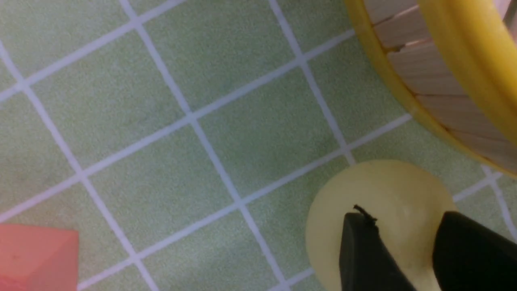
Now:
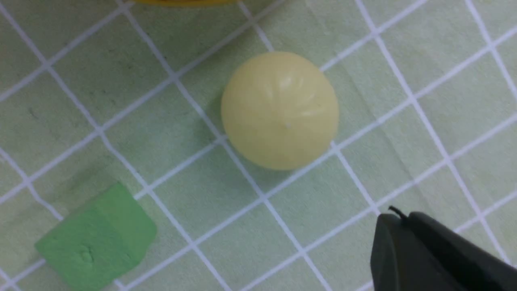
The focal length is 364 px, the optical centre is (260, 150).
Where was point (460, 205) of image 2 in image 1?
out of view
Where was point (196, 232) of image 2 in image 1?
out of view
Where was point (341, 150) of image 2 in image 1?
out of view
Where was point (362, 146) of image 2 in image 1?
out of view
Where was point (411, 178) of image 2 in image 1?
out of view
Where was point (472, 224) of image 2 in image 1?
out of view
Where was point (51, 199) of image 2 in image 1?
out of view
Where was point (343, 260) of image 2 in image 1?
out of view
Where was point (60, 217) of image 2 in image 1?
out of view
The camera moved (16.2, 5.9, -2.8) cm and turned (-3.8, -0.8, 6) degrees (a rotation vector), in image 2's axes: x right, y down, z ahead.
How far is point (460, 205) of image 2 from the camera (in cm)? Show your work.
Same point in image 1: out of view, so can't triangulate
Estimated depth ~ 21.1 cm
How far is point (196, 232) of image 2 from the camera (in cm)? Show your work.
Same point in image 1: out of view, so can't triangulate
Estimated depth ~ 20.4 cm
